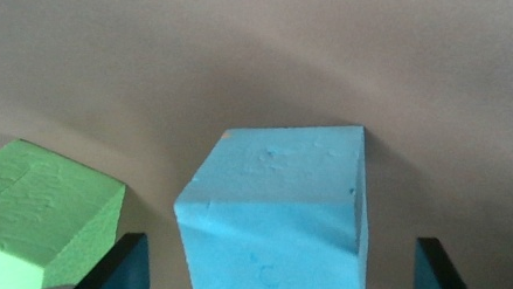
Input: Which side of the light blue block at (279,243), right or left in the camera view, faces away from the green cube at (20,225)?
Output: right
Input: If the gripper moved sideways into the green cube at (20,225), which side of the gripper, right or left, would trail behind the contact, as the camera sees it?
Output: right
